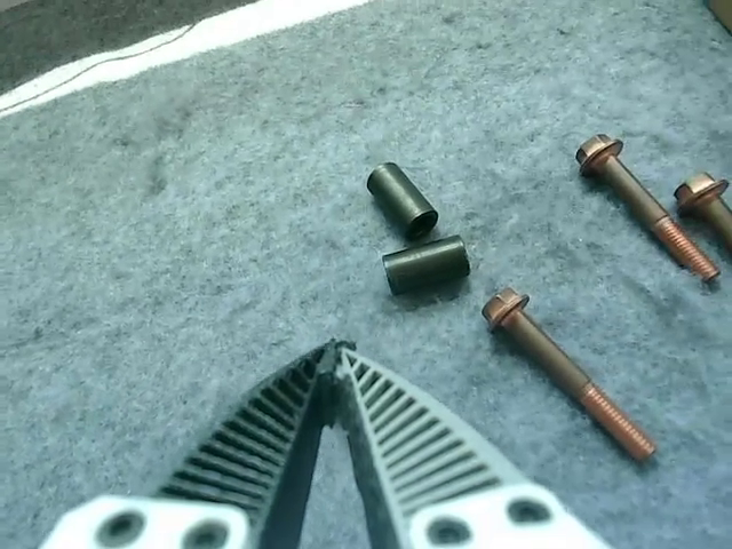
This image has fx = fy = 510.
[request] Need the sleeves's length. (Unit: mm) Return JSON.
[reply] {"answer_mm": 39}
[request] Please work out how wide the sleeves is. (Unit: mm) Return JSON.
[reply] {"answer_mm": 18}
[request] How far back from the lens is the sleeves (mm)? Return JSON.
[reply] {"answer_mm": 228}
